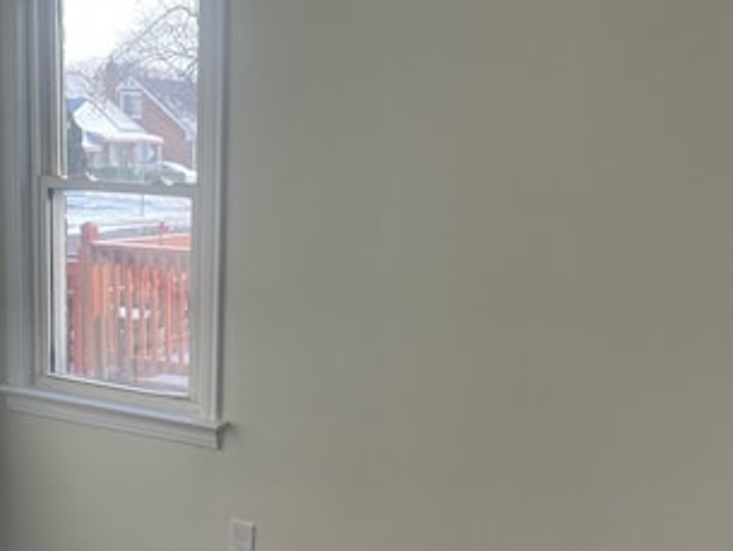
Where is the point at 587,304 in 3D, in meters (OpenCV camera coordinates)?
(0.52, 0.07, 2.61)

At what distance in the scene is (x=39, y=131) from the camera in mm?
3417

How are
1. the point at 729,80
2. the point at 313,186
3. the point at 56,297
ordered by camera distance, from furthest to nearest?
the point at 56,297 > the point at 313,186 > the point at 729,80

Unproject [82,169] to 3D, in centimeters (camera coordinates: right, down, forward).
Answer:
(-88, -33, 338)

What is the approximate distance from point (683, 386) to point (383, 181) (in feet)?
2.95

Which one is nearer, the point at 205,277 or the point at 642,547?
the point at 642,547

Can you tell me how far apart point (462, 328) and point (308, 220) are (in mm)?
523

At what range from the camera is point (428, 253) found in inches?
110

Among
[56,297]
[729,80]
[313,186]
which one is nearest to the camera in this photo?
[729,80]

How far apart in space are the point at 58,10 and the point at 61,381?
115cm

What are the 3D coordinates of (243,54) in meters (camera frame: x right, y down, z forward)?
(-0.34, -0.60, 3.01)

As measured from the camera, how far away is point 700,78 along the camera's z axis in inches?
97.7

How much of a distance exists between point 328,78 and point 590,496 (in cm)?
126

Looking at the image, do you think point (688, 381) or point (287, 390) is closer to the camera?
point (688, 381)

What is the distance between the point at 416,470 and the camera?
284 cm

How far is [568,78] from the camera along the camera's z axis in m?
2.61

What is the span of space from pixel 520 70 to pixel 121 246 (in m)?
1.37

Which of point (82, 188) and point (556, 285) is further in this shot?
point (82, 188)

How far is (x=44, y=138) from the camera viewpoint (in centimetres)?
343

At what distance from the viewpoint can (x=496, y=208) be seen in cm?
270

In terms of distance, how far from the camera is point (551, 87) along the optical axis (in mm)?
2630

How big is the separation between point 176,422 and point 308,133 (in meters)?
0.93

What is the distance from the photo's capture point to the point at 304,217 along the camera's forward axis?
295 centimetres
